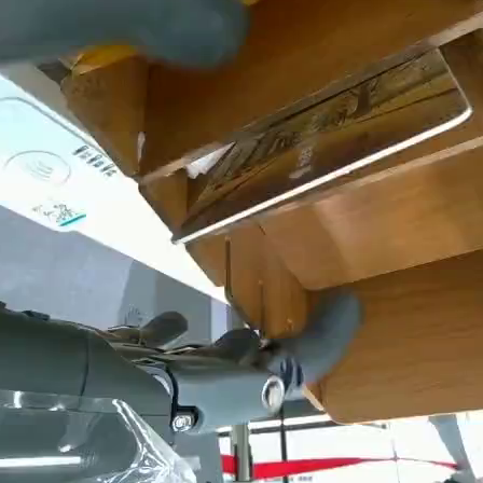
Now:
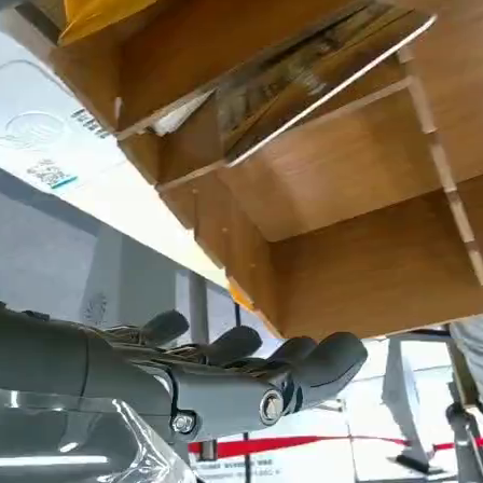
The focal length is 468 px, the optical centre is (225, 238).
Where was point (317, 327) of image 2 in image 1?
[364, 401]
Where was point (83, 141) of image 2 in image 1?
[96, 178]
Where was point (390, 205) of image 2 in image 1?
[455, 255]
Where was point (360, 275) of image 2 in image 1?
[417, 340]
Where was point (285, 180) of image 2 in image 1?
[326, 227]
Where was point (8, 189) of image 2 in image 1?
hidden
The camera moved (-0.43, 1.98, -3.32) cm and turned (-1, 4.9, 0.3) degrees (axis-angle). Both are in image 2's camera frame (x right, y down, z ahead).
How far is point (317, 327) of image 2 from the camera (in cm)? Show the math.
In image 1: (364, 401)
Lens distortion: small
With the camera's turn undone = (364, 401) rotated by (1, -4.9, -0.3) degrees = (322, 388)
Disparity in y = 388 - 327 = 61 px
Pixels from centre = 388 - 238 = 150 px
Depth = (focal length * move down - pixels from centre * move ahead) / disparity = (468 * 1.98 - 150 * (-3.32)) / 61 = (926.64 - (-498)) / 61 = 1424.64 / 61 = 23.4 cm
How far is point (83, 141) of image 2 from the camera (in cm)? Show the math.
In image 1: (96, 178)
Lens distortion: small
With the camera's turn undone = (96, 178) rotated by (1, -4.9, -0.3) degrees = (51, 169)
Disparity in x = 51 - 83 = -32 px
Pixels from centre = 51 - 225 = -174 px
Depth = (focal length * move right - pixels from centre * move ahead) / disparity = (468 * (-0.43) - (-174) * (-3.32)) / (-32) = (-201.24 - 577.68) / (-32) = -778.92 / (-32) = 24.3 cm
